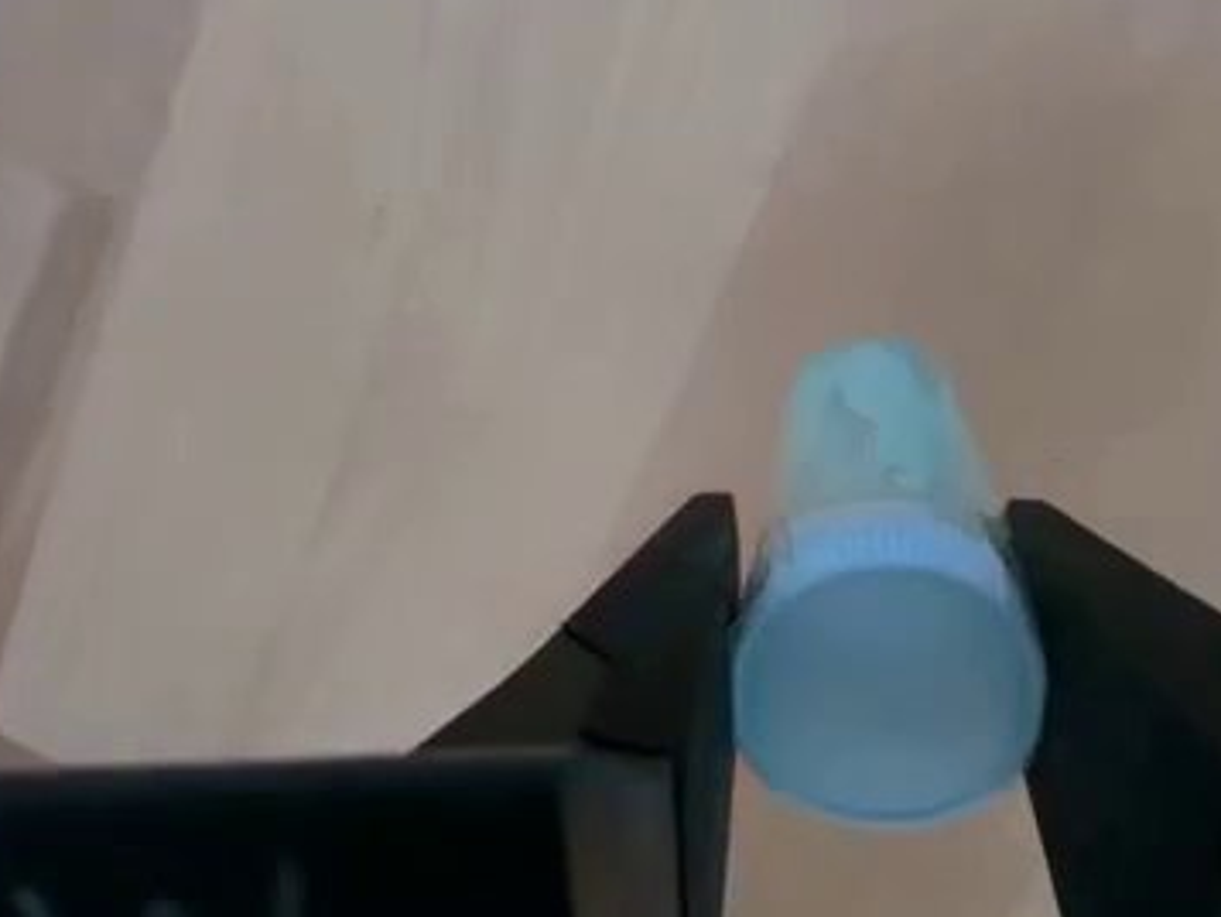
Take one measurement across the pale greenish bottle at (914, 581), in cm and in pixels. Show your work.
Physical span ≈ 2.0 cm
Opposite edges: (760, 581), (1014, 581)
Span in the image = 1014 − 760 = 254 px
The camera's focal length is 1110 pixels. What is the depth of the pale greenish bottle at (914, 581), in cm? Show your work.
Distance = focal length × physical span / span in the image = 1110 × 2.0 / 254 = 8.7 cm
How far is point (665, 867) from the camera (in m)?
0.07
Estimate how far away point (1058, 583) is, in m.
0.09
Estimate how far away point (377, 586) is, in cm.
19.7
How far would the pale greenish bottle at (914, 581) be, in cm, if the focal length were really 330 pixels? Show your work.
Distance = focal length × physical span / span in the image = 330 × 2.0 / 254 = 2.6 cm
